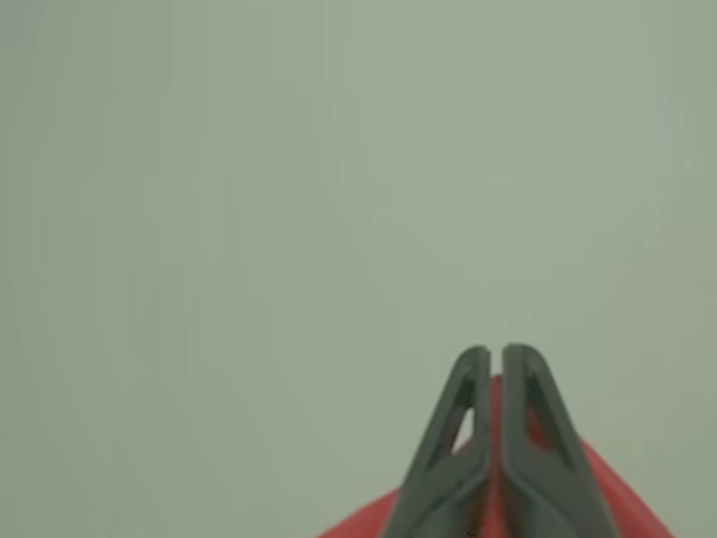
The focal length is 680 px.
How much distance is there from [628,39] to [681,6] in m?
0.070

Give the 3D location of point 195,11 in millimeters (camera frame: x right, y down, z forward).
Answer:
(-114, -183, 529)

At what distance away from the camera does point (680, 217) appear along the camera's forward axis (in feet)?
1.791

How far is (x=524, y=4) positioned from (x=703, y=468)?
40.7 centimetres

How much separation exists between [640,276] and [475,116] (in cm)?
18.7

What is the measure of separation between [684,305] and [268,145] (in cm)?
35.4

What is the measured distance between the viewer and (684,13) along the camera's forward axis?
0.577 m

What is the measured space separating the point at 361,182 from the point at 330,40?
11.3 cm

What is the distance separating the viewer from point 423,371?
0.473 meters

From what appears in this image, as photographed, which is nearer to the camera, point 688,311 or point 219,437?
point 219,437

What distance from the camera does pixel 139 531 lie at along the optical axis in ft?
1.355

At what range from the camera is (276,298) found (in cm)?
47.9

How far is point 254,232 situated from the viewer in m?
0.491

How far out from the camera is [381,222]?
501 mm

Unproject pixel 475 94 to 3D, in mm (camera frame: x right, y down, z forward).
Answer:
(92, -136, 534)

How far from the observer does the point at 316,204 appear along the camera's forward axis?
19.70 inches

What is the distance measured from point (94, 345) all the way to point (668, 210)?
17.70 inches

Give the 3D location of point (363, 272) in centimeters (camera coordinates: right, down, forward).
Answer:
(0.4, 0.3, 48.9)

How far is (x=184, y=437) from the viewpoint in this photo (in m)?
0.435

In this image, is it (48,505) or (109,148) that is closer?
(48,505)

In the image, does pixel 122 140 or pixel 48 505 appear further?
pixel 122 140
